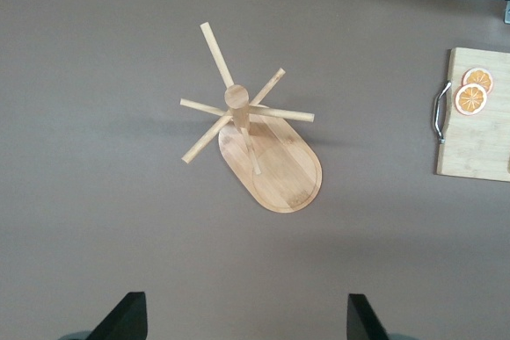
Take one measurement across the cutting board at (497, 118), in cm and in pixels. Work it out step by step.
Actual span: about 23.8 cm
Edge pixels: (491, 180), (504, 53)
Apparent span = sqrt((504 - 491)^2 + (180 - 53)^2) = 128 px
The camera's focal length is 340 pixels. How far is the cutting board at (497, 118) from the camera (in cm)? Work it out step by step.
Distance from the camera = focal length * actual span / apparent span = 340 * 23.8 / 128 = 63.2 cm
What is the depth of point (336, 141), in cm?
64.2
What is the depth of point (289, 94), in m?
0.632
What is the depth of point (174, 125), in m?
0.624
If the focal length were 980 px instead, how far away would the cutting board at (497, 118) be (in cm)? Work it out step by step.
Distance from the camera = focal length * actual span / apparent span = 980 * 23.8 / 128 = 182.2 cm
